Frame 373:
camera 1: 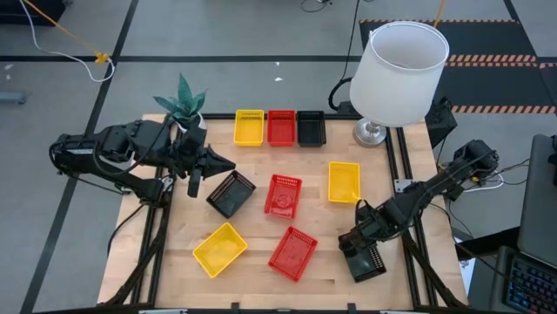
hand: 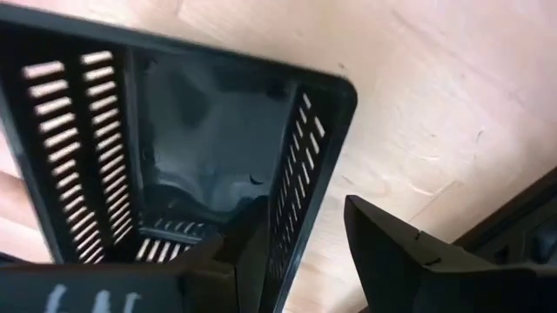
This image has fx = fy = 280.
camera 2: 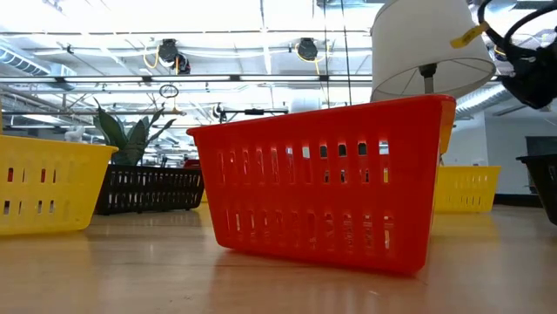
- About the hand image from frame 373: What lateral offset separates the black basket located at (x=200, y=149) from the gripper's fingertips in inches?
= left by 2.2
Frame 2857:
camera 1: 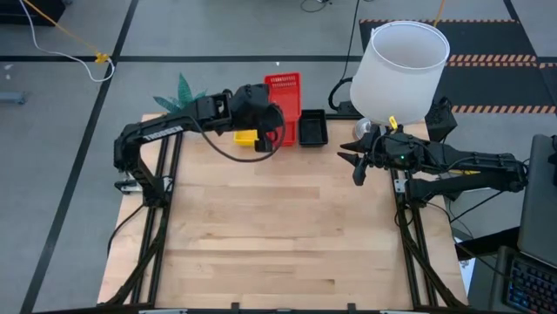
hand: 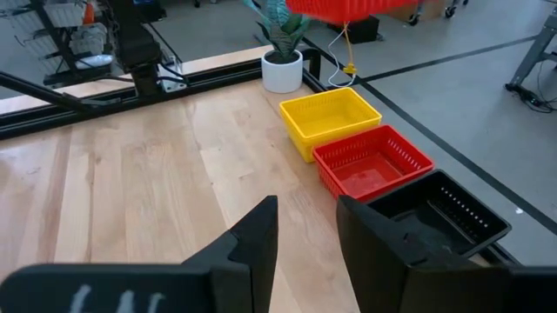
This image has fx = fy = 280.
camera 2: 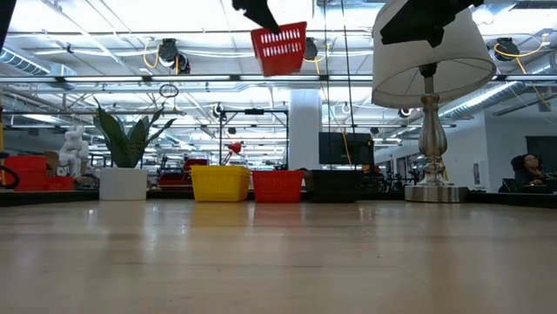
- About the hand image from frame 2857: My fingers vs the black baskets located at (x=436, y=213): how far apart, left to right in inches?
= right by 8.5
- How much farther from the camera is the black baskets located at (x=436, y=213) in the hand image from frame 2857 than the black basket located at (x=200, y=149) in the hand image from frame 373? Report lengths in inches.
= 9.9
